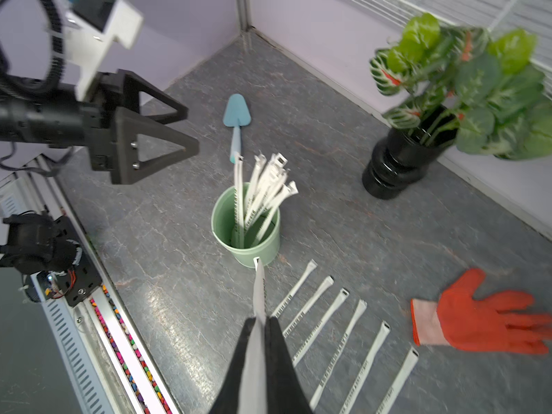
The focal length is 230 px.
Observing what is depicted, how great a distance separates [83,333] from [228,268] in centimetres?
30.4

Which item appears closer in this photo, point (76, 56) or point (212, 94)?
point (76, 56)

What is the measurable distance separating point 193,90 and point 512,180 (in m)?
0.772

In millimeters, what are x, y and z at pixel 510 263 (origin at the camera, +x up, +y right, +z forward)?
(-101, 447, 487)

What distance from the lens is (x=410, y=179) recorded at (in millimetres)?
447

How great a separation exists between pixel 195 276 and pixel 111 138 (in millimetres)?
339

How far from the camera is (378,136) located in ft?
1.942

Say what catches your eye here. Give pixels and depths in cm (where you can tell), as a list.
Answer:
- container (265, 247): 35.4 cm
- straw (258, 287)

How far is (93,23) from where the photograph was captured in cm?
16.9

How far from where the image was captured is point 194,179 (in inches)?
21.73

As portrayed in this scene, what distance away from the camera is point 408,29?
0.280 m

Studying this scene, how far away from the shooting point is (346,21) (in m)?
0.527

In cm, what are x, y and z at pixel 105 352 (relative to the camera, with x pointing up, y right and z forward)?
(-25.7, -32.4, 42.0)

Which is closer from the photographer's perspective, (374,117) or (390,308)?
(390,308)

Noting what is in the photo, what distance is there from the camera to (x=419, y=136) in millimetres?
373

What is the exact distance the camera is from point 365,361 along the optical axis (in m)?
0.423

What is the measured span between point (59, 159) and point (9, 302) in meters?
0.337

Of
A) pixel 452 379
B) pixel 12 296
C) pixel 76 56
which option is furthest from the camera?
pixel 12 296
